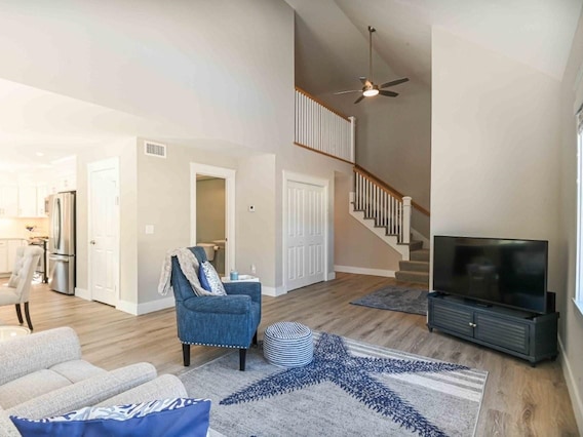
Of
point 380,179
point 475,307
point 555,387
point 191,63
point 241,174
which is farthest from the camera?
point 380,179

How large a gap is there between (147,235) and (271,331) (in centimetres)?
246

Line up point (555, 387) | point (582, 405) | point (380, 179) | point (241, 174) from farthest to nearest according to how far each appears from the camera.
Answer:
1. point (380, 179)
2. point (241, 174)
3. point (555, 387)
4. point (582, 405)

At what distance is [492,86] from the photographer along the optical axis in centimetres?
377

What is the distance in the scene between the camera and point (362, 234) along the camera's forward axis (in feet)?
26.1

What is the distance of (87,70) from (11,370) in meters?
2.62

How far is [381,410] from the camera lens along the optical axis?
230cm

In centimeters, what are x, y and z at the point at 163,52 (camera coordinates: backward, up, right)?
(-374, 184, -142)

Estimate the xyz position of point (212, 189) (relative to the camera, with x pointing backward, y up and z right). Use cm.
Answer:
(-853, 73, -198)

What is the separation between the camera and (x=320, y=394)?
2500 millimetres

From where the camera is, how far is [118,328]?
153 inches

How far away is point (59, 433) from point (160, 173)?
429cm

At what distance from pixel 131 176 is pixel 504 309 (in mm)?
4560

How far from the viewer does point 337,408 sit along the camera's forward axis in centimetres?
232

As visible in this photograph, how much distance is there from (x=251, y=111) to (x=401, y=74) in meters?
4.56

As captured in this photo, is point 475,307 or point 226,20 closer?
point 475,307

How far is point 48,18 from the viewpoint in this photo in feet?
9.29

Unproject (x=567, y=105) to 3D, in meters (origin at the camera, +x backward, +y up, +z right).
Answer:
(-3.09, 0.99, 2.41)

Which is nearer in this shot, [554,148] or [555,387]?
[555,387]

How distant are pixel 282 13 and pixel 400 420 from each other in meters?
6.17

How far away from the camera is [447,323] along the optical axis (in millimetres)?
3700

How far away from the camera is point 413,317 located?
4479 millimetres

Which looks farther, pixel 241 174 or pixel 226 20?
pixel 241 174
